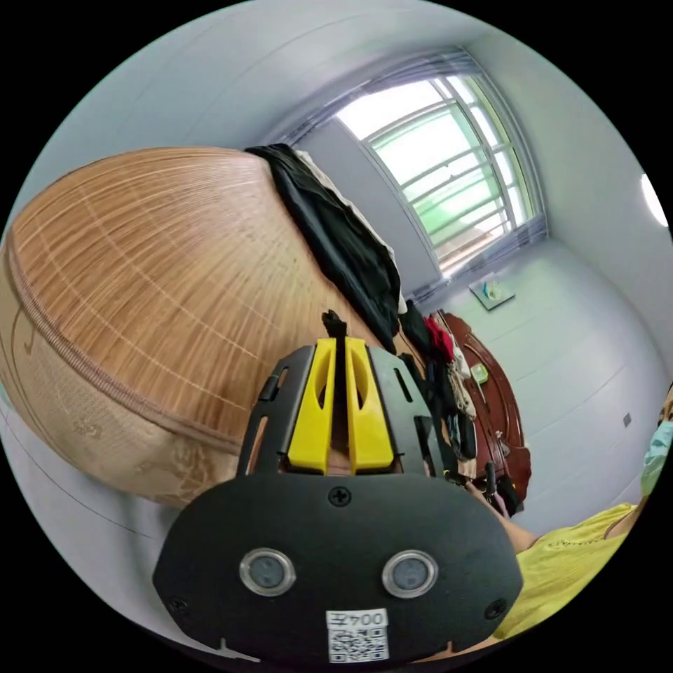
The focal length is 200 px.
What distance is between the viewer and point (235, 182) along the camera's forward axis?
0.441m

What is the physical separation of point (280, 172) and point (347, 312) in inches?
29.60

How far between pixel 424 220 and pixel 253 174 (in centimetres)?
294.3

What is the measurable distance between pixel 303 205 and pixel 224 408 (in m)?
0.876

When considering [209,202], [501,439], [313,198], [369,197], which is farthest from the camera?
[369,197]

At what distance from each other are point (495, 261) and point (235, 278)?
4.026 meters

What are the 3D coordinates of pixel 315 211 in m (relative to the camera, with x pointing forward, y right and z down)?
(0.852, -0.111, -0.655)

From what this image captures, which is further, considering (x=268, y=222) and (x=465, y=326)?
(x=465, y=326)

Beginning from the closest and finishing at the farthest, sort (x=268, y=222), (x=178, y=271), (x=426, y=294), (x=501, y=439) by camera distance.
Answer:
(x=178, y=271) → (x=268, y=222) → (x=501, y=439) → (x=426, y=294)

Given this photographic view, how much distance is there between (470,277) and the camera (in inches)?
118.07

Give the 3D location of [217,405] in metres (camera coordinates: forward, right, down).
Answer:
(0.206, -0.145, 0.075)

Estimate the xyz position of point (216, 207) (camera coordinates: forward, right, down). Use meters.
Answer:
(0.340, -0.282, -0.315)

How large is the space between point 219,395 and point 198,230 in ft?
0.997

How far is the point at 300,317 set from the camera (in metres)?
0.456

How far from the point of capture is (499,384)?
198.5 centimetres

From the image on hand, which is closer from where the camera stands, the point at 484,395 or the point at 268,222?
the point at 268,222

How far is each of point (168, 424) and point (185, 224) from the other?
0.330 meters

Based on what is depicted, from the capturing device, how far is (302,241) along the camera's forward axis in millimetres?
687

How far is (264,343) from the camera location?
12.76 inches

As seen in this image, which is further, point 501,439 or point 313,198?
point 501,439

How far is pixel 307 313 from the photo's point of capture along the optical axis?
0.490m

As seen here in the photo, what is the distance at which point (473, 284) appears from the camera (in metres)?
3.005

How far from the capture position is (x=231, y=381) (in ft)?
0.784
